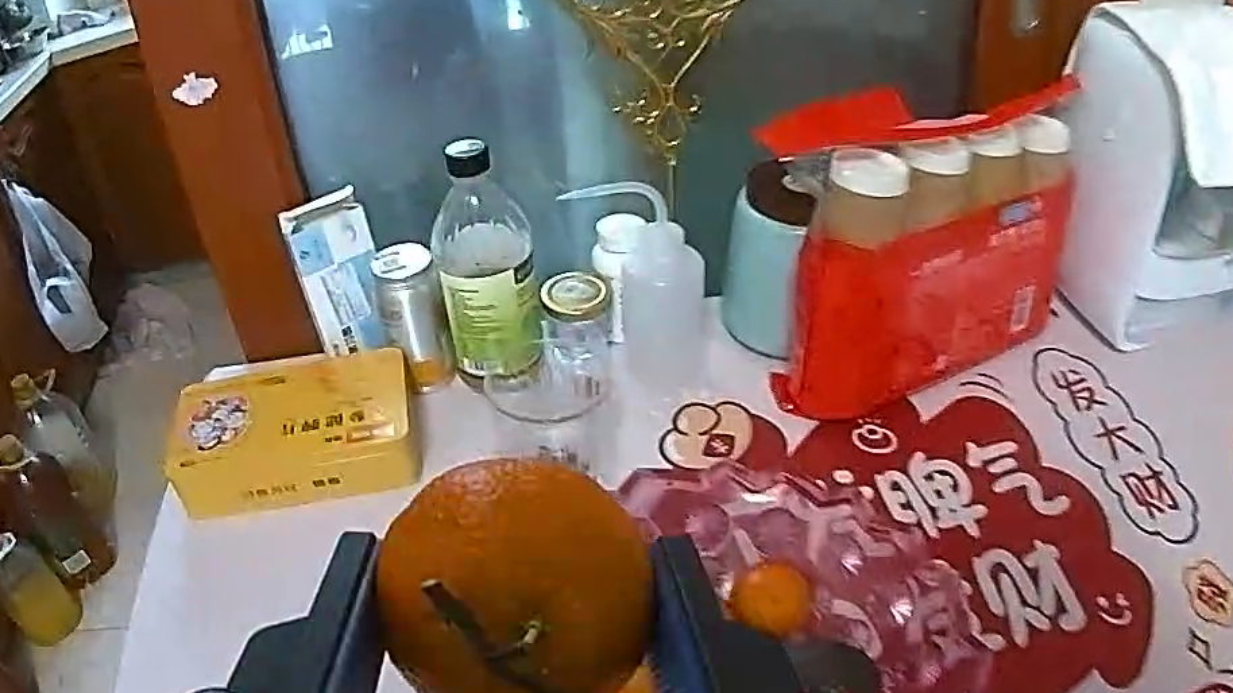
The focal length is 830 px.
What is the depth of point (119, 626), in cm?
139.6
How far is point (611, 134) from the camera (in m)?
0.670
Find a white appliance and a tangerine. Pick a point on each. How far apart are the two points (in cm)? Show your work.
White appliance: pixel (1199, 119), depth ≈ 42.9 cm
Tangerine: pixel (510, 581), depth ≈ 10.5 cm
Gap across the image ≈ 54.6 cm
Depth gap = 42.9 - 10.5 = 32.4 cm
Straight-line distance = sqrt(gap across the image^2 + depth gap^2) = sqrt(54.6^2 + 32.4^2) = 63.5 cm
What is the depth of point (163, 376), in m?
1.874
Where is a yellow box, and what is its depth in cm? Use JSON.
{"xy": [286, 430], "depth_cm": 58.2}
